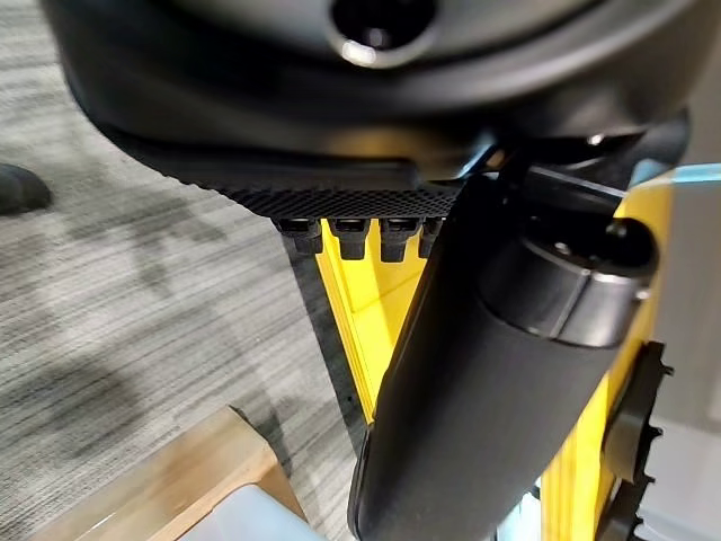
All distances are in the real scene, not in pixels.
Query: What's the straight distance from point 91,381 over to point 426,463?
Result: 67.9 cm
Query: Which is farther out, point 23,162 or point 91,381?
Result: Point 91,381
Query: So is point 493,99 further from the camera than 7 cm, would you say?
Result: No
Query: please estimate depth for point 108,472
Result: 60.0 cm
